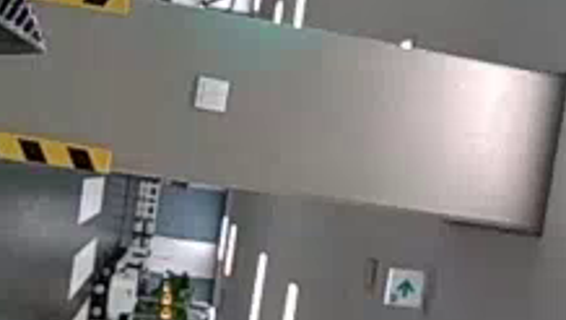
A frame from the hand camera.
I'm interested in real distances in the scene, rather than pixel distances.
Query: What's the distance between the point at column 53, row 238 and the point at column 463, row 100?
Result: Around 13.7 ft
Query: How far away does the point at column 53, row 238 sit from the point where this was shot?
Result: Around 17.2 ft
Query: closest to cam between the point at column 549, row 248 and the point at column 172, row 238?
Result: The point at column 549, row 248
